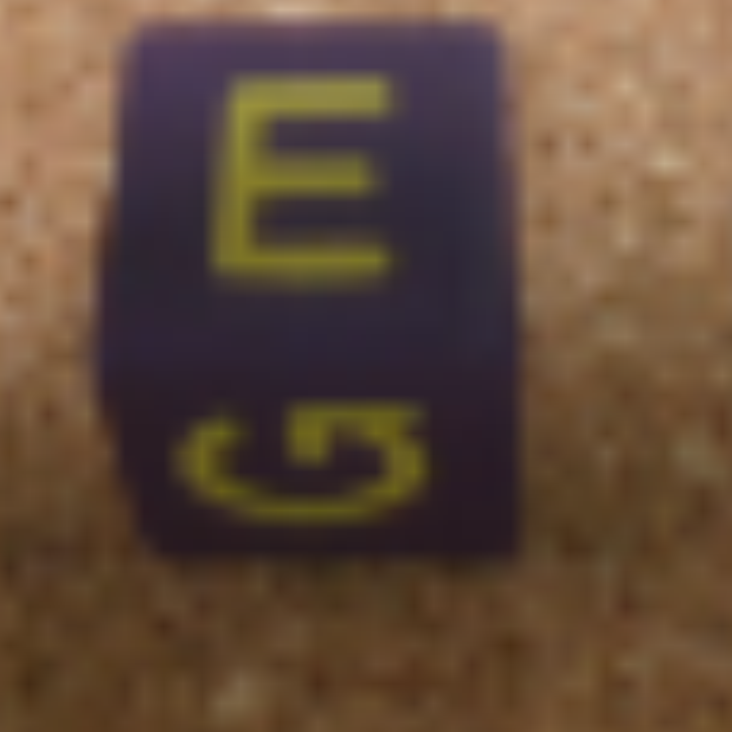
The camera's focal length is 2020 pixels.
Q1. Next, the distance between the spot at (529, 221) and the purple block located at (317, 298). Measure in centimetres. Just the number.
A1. 4.8

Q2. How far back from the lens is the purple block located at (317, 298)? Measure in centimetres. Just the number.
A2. 16.2

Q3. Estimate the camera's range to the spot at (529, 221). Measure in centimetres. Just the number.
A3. 20.4

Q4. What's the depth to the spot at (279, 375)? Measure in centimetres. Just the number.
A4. 16.2

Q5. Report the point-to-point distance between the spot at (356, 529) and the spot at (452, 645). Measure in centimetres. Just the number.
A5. 1.3

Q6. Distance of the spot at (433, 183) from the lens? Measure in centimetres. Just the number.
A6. 16.5

